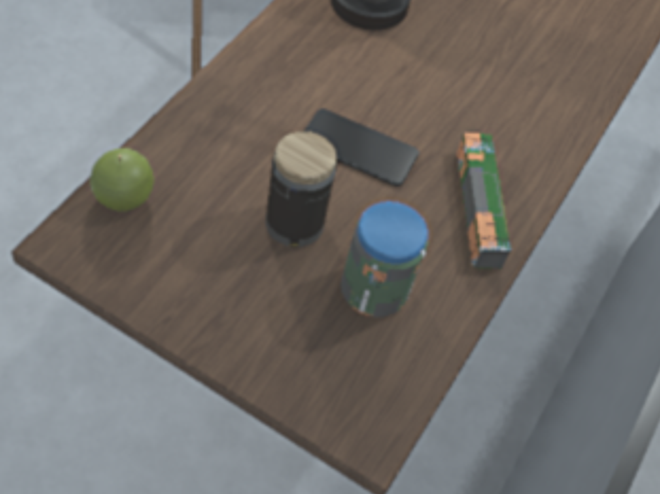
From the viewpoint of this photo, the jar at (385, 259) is one hundred three centimetres away.
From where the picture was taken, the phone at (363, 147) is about one hundred twenty-eight centimetres away.
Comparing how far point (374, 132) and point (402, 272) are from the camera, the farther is point (374, 132).
